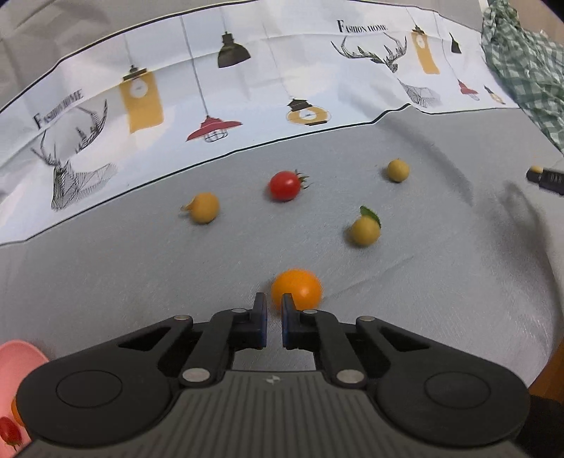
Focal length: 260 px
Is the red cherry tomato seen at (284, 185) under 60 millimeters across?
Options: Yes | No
Yes
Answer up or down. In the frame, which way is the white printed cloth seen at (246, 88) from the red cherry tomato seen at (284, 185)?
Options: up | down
up
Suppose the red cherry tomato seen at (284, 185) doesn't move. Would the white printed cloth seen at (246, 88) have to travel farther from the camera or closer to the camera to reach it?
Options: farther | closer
closer
